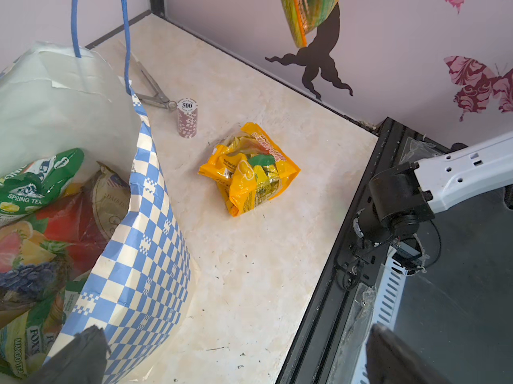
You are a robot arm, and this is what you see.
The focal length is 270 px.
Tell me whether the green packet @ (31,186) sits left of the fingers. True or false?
True.
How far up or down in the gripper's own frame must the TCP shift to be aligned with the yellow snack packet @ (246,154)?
Down by 6.5 centimetres.
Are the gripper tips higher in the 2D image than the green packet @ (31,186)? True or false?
False.
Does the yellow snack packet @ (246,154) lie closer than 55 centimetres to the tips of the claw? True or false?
True.
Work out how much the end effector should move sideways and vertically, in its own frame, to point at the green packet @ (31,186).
Left by 23.4 centimetres; down by 5.1 centimetres.
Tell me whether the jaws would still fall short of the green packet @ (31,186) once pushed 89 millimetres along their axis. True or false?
True.
